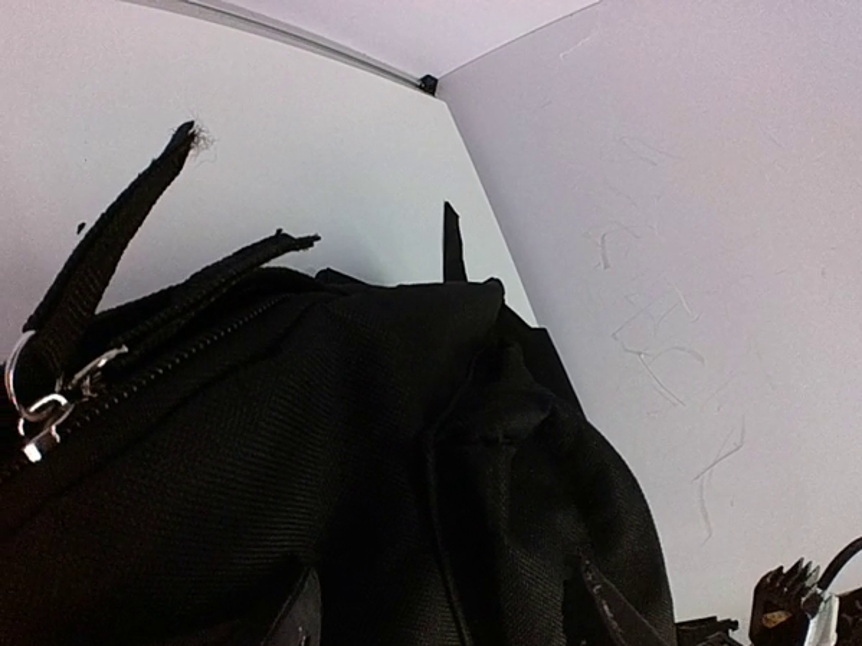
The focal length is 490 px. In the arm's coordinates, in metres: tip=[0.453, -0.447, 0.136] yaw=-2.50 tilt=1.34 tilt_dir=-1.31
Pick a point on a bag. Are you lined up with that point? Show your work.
Bag: pixel (232, 445)
Where the gripper would land if lowered straight down: (397, 588)
Offset right in the picture: about -0.041 m
Offset up in the picture: about 0.020 m
Picture right, in the arm's axes = (cos(yaw), sin(yaw)) = (cos(-2.50), sin(-2.50)) = (-0.801, -0.598)
Picture up, in the arm's axes = (-sin(yaw), cos(yaw)) = (0.598, -0.801)
Move = offset right * picture right + offset up * picture up = -0.041 * (-0.801, -0.598) + 0.020 * (0.598, -0.801) = (0.045, 0.008) m
New position = tip + move = (0.453, -0.447) + (0.045, 0.008) = (0.498, -0.439) m
Distance to move = sqrt(0.045^2 + 0.008^2) = 0.046 m
Lined up (within 0.02 m)? 0.046 >= 0.02, so no
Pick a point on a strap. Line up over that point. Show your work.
Strap: pixel (455, 245)
Where the gripper would land if lowered straight down: (397, 588)
Offset right in the picture: about 0.175 m
Offset up in the picture: about 0.344 m
Picture right, in the arm's axes = (cos(yaw), sin(yaw)) = (cos(-2.50), sin(-2.50)) = (-0.801, -0.598)
Picture up, in the arm's axes = (-sin(yaw), cos(yaw)) = (0.598, -0.801)
Move = offset right * picture right + offset up * picture up = 0.175 * (-0.801, -0.598) + 0.344 * (0.598, -0.801) = (0.066, -0.380) m
New position = tip + move = (0.453, -0.447) + (0.066, -0.380) = (0.519, -0.827) m
Distance to move = sqrt(0.066^2 + (-0.380)^2) = 0.386 m
Lined up before the move (within 0.02 m)? 0.386 >= 0.02, so no
